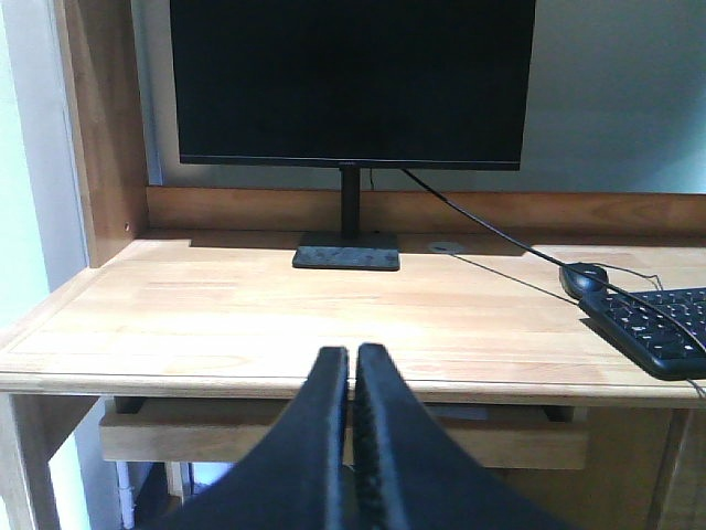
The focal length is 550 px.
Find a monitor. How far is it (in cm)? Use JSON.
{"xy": [353, 77], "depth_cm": 82.9}
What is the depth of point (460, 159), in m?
0.86
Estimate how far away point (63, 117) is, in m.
0.83
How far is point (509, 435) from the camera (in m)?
0.61
